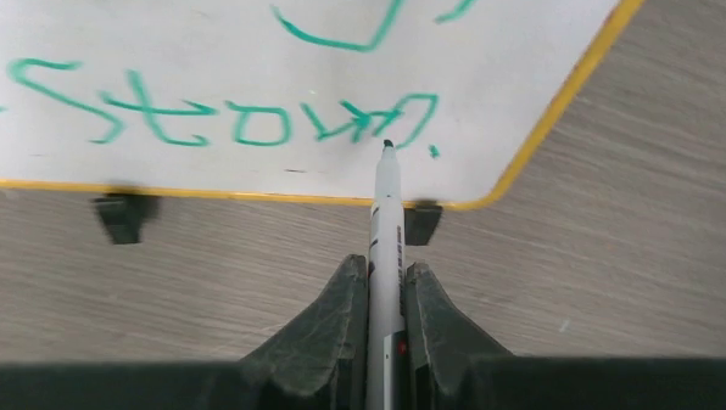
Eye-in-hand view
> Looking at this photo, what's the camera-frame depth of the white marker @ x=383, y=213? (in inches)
approx. 6.0 inches
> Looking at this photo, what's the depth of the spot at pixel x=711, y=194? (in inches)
approx. 11.7 inches
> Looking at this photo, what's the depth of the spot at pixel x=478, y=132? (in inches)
approx. 7.8 inches
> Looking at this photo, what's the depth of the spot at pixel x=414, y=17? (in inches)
approx. 5.8 inches
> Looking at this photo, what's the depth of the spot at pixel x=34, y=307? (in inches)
approx. 11.1 inches
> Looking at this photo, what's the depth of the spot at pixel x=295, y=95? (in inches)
approx. 7.1 inches
